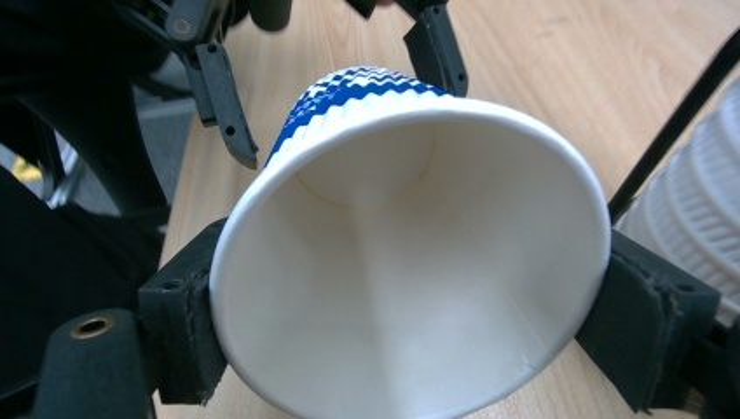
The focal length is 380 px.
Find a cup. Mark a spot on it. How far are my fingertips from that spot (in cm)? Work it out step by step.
Where the fingertips would meet: pixel (399, 231), depth ≈ 11.2 cm
Cup: pixel (411, 262), depth ≈ 10.2 cm
Ahead = object depth − fingertip depth = 10.2 − 11.2 = -1.0 cm
Right of the fingertips ≈ 0.2 cm
Down from the fingertips ≈ 0.8 cm
Straight-line distance = √(ahead² + right² + down²) = √((-1.0)² + 0.2² + 0.8²) = 1.3 cm
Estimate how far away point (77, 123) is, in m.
0.377
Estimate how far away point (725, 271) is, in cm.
11.6
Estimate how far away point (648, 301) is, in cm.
6.2
